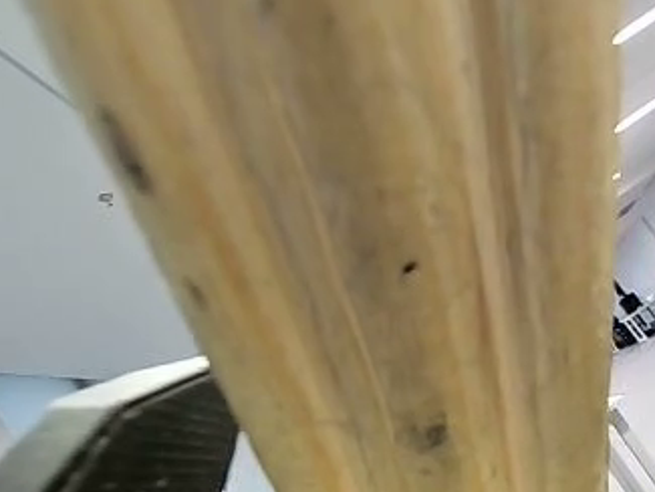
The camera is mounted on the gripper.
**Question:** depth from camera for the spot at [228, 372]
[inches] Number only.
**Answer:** 2.5

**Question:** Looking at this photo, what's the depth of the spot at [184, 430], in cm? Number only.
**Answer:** 8.2

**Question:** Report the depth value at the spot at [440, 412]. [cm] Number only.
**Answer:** 6.2

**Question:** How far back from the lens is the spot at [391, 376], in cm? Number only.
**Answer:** 6.2

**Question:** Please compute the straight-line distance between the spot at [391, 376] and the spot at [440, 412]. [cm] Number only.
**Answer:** 0.7

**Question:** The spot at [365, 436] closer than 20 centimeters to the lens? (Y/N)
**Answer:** Y

